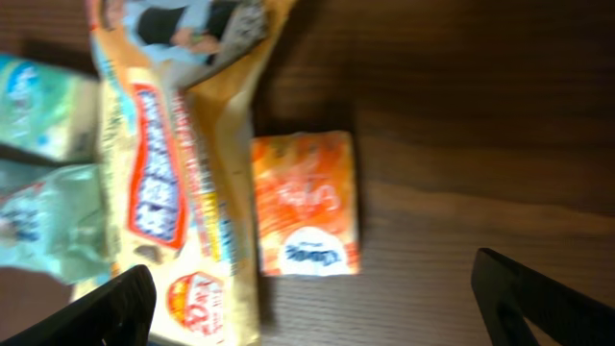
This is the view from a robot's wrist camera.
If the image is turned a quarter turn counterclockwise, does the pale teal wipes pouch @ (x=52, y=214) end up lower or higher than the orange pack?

lower

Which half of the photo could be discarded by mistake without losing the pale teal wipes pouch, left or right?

right

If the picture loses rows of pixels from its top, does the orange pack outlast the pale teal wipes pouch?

no

